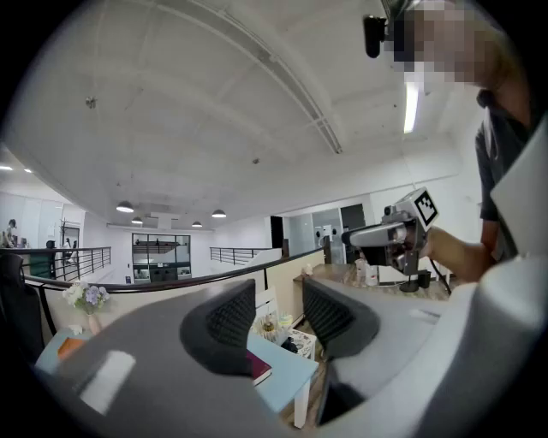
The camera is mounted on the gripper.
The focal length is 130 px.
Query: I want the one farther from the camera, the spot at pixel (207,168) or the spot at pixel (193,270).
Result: The spot at pixel (193,270)
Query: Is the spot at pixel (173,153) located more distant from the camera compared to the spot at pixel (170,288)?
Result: Yes
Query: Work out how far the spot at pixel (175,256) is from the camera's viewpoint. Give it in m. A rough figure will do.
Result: 5.7 m
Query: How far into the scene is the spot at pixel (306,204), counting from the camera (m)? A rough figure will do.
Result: 3.5 m
